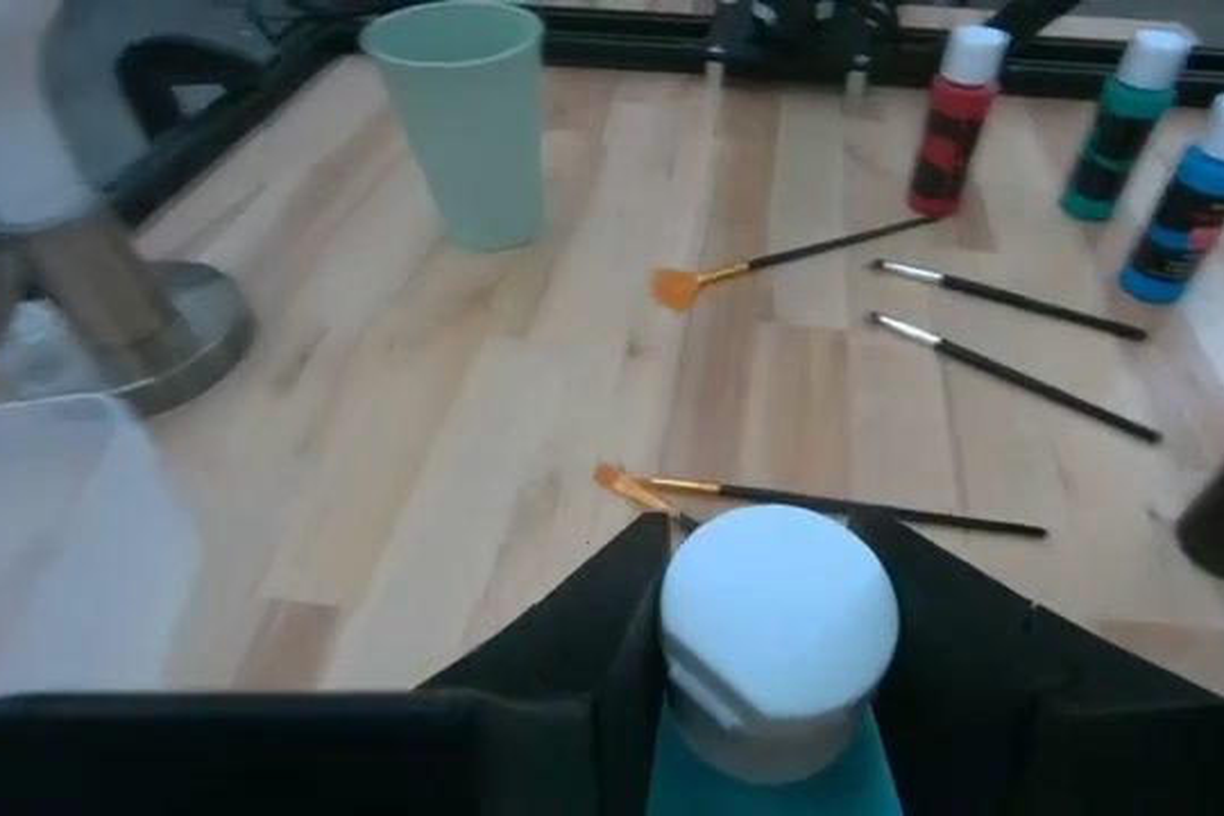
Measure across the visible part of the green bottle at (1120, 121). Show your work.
Physical size: about 3.0 cm
Edges: (1098, 110), (1148, 137)
Size in the image = sqrt((1148 - 1098)^2 + (137 - 110)^2) = 57 px
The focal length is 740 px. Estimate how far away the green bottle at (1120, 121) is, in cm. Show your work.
Distance = focal length * physical size / size in the image = 740 * 3.0 / 57 = 38.9 cm
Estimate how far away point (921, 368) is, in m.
0.348
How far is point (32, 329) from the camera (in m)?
0.331
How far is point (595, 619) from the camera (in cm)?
6.9
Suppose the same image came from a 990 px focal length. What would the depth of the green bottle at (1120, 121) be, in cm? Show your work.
Distance = focal length * physical size / size in the image = 990 * 3.0 / 57 = 52.1 cm
